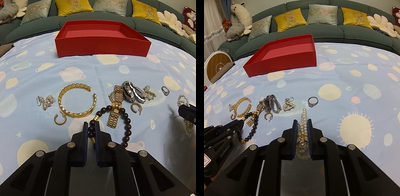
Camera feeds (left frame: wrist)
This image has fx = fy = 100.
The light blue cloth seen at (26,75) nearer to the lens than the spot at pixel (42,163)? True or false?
false
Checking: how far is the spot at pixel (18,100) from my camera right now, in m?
0.139
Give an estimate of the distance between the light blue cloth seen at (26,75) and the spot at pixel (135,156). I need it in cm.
23.9
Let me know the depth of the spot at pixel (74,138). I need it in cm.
8.9
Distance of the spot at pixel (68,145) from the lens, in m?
0.073
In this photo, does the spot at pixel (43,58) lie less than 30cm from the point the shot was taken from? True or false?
true
